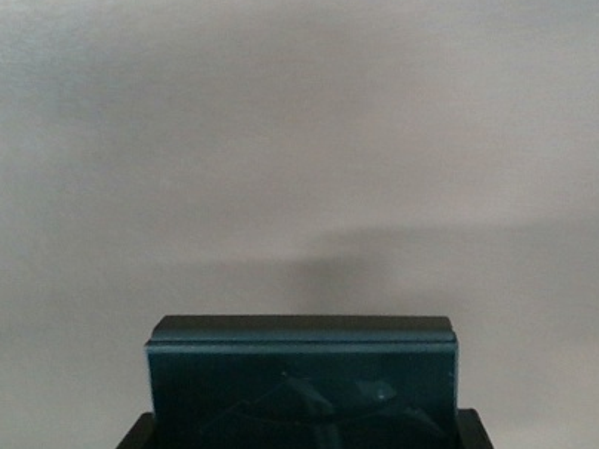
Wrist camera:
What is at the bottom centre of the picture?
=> a dark, glossy rectangular block, likely part of the gripper
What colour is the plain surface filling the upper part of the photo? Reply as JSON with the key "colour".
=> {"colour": "grey"}
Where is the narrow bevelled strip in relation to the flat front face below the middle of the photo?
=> on top of it
Tell me the distance from the viewpoint to the spot at pixel 215,148. Use metres. Roughly is fine.
=> roughly 0.18 m
What's the camera's distance to the spot at pixel 303,448, in metres? Roughly is fine.
=> roughly 0.13 m
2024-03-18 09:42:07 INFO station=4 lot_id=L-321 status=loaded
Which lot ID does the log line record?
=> The log line records lot ID L-321.
